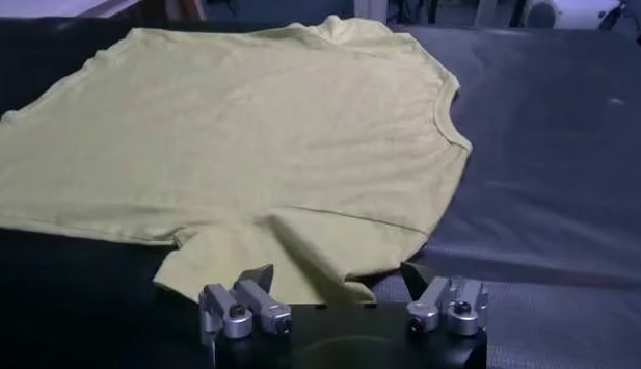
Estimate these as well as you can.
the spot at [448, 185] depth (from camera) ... 32.4 centimetres
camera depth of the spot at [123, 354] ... 23.1 centimetres
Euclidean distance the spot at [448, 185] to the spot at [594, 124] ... 21.0 centimetres
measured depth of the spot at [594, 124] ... 38.4 centimetres
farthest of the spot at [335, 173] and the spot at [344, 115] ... the spot at [344, 115]
